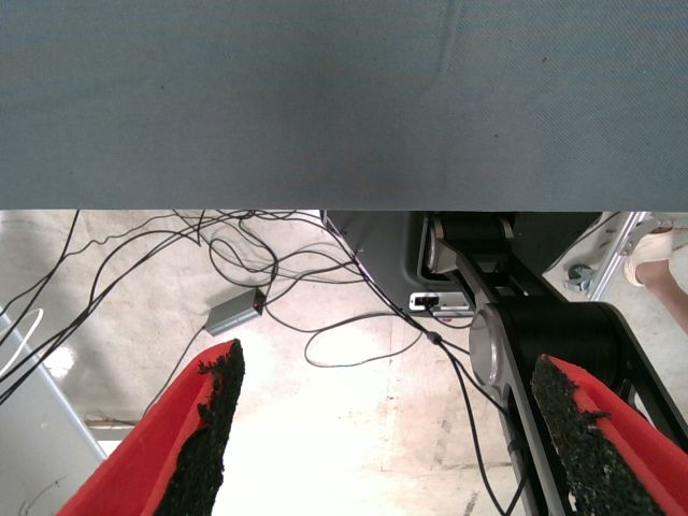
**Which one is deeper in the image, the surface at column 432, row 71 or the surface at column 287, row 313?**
The surface at column 287, row 313.

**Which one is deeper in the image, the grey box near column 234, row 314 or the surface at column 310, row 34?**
The grey box near column 234, row 314.

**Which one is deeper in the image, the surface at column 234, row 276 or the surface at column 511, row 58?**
The surface at column 234, row 276.

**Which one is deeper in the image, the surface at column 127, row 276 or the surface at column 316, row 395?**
The surface at column 316, row 395.

